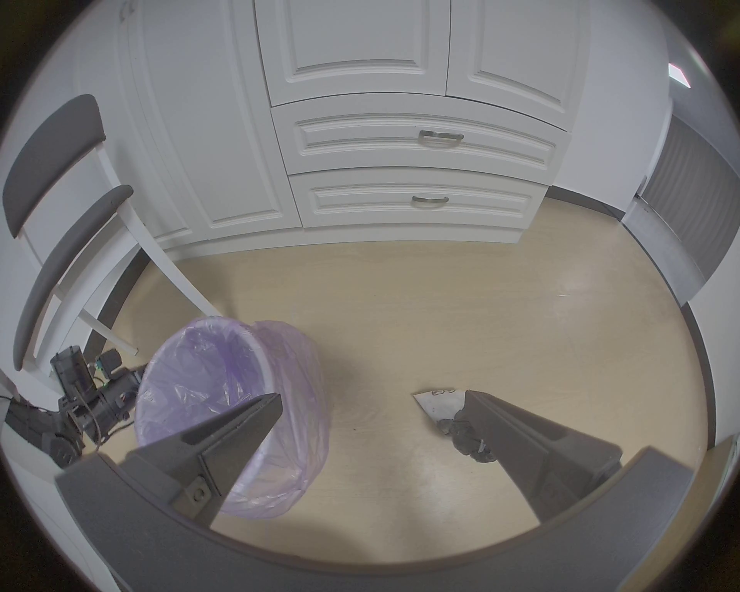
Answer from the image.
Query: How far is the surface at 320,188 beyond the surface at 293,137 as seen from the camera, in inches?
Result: 4.9 inches
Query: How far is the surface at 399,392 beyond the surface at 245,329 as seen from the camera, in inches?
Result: 6.6 inches
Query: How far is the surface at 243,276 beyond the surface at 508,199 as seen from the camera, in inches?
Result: 4.3 inches
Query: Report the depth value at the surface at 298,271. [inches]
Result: 24.3 inches
